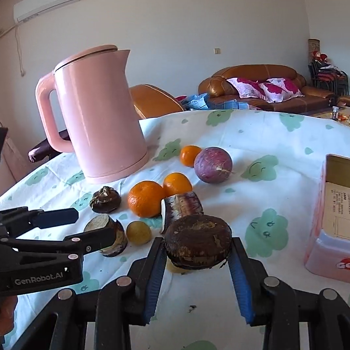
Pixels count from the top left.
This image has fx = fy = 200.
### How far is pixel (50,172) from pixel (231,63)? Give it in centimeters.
approx 296.4 centimeters

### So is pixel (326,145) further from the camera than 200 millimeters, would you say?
Yes

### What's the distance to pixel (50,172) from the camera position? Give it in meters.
About 0.409 meters.

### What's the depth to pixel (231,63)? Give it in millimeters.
The depth is 2603 millimeters.

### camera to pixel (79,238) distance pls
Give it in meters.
It's 0.141 meters away.

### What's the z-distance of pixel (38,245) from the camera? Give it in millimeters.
Roughly 119 millimeters.

